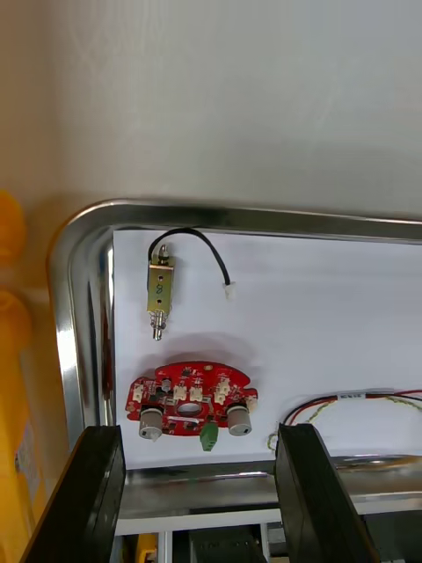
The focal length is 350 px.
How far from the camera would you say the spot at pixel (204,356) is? 9.4 in
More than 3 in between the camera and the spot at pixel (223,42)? Yes
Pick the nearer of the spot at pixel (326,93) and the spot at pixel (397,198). The spot at pixel (326,93)
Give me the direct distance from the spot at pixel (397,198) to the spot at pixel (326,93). 3.1 in
